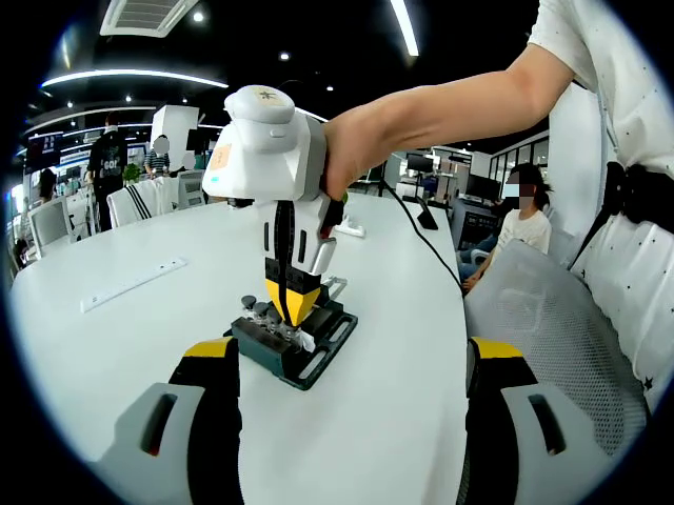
What distance is point <256, 103> from the camera at? Answer in centimeters. Reply in plain English.
The distance from the camera to point <256, 103> comes out to 8.1 cm.
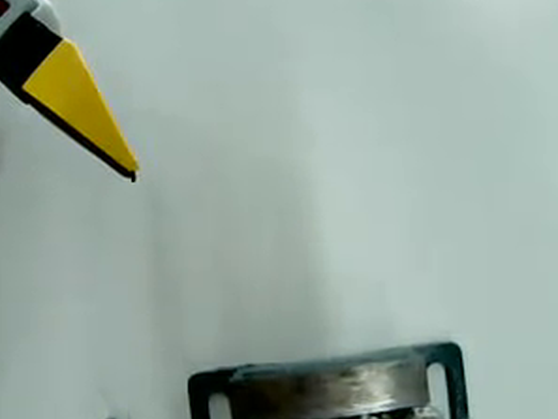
What distance is point <64, 222> from the camera at? Answer in centimeters. Reply in plain English.
The distance from the camera to point <64, 222> comes out to 22.2 cm.
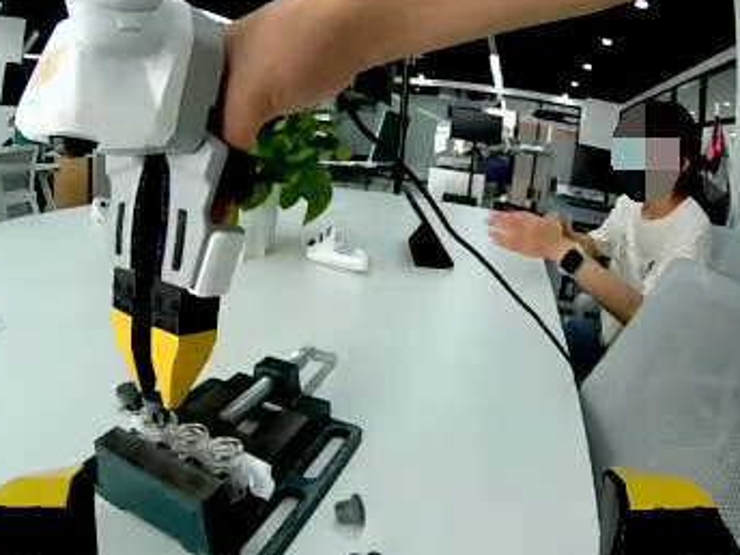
What distance is point <136, 250> from the camera at? Answer in centimeters. Reply in plain English.
The distance from the camera to point <136, 250> comes out to 18.0 cm.
